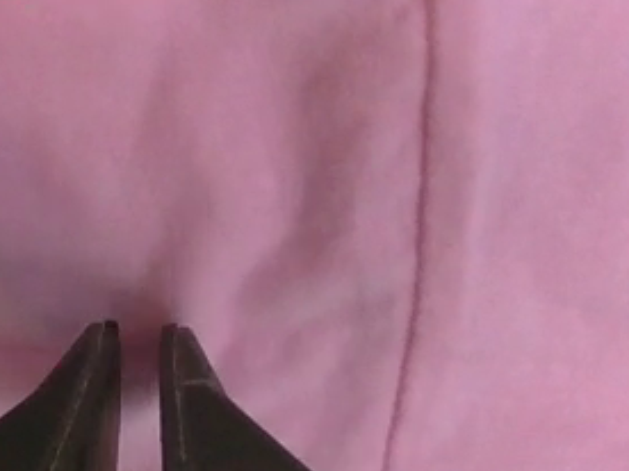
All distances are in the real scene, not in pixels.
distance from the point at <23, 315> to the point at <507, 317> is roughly 3.4 in
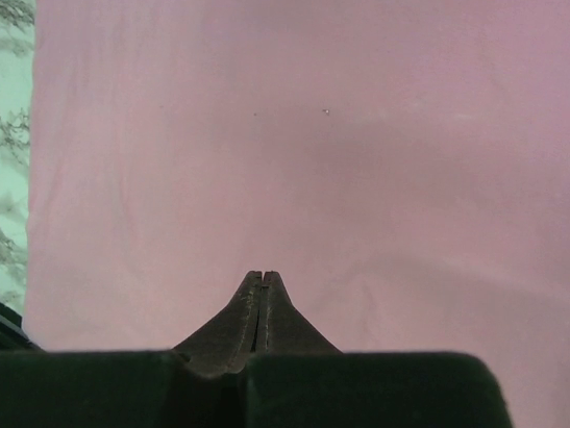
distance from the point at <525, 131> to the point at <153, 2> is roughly 10.2 in
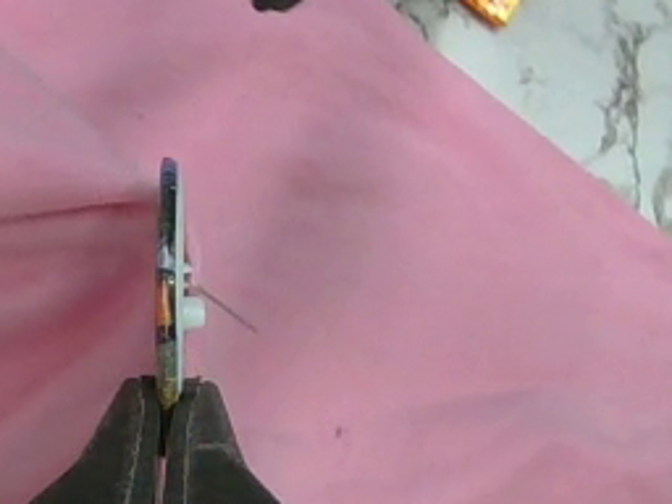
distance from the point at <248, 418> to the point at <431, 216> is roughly 4.9 in
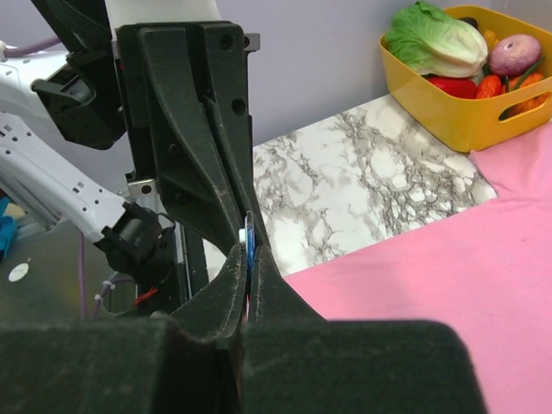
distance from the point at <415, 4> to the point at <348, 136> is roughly 10.3 in
